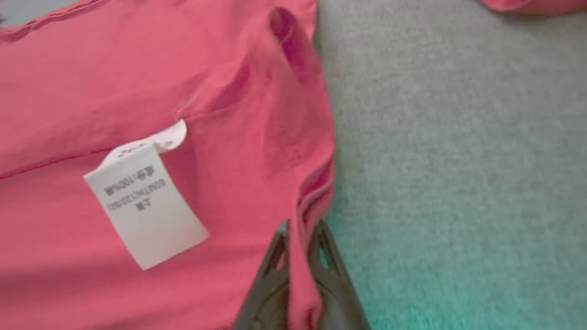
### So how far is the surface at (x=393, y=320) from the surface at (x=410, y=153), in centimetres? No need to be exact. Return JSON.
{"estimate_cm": 6}

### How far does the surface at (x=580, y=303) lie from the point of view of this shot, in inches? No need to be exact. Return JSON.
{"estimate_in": 3}

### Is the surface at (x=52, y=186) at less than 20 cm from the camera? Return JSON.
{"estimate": true}

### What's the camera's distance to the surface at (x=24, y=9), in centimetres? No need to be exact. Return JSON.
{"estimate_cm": 28}

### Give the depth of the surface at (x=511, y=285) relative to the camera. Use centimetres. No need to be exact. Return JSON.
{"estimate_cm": 8}

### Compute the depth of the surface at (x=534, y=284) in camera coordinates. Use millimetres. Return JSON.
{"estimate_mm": 80}

